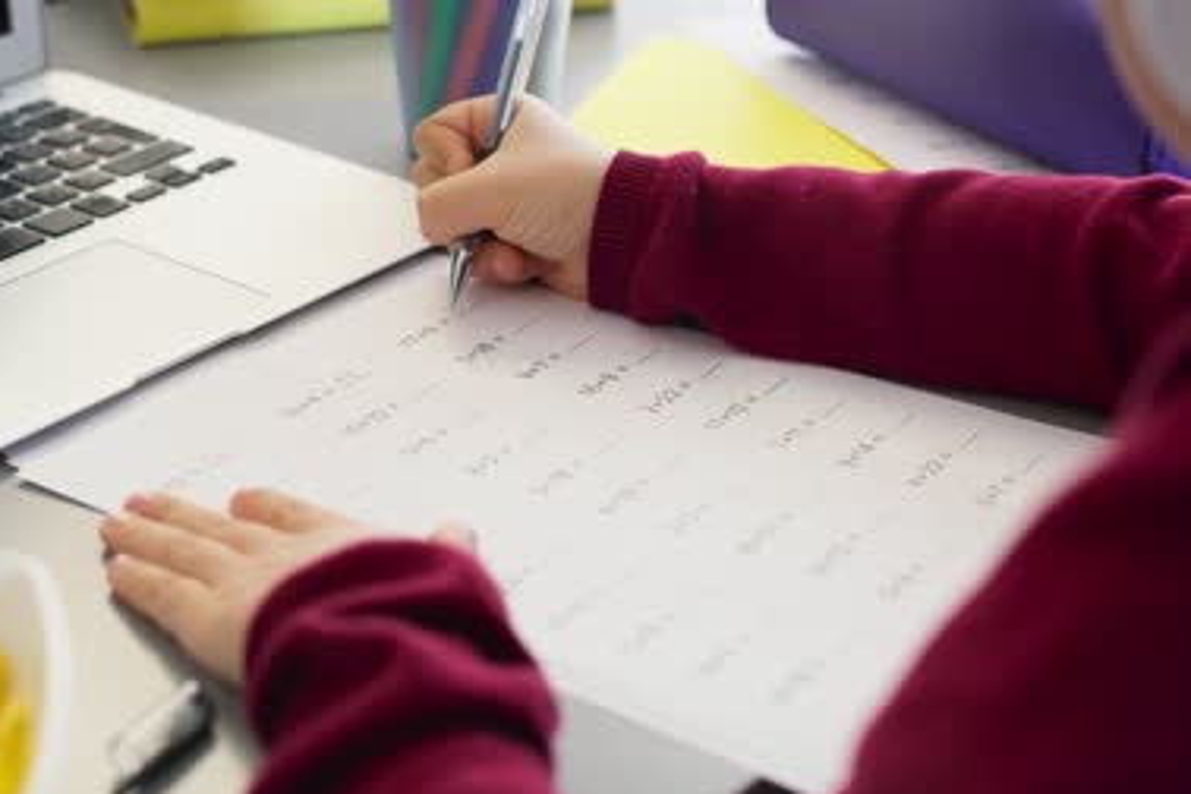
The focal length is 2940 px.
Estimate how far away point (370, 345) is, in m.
1.00
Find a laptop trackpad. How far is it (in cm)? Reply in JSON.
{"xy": [92, 319], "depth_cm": 100.9}
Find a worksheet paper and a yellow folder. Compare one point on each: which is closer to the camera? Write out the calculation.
Worksheet paper: at (619, 496), depth ≈ 91.0 cm
Yellow folder: at (710, 111), depth ≈ 118.7 cm
Comparison: 91.0 < 118.7
Answer: worksheet paper
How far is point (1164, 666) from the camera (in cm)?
66.8
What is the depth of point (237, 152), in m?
1.13
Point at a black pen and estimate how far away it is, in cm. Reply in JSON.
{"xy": [162, 738], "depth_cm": 80.5}
